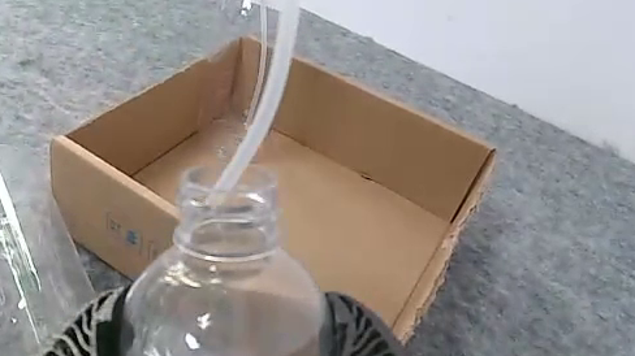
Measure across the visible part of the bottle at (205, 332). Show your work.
Physical span ≈ 4.0 cm
Endpoints: (124, 332), (325, 332)
Span in pixels = 325 − 124 = 201 px
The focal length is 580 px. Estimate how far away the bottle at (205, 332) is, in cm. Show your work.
Distance = focal length × physical span ÷ span in pixels = 580 × 4.0 ÷ 201 = 11.5 cm
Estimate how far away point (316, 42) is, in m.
0.533
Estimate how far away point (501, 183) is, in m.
0.396
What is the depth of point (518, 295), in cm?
32.3
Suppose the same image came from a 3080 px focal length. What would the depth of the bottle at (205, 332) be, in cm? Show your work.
Distance = focal length × physical span ÷ span in pixels = 3080 × 4.0 ÷ 201 = 61.3 cm
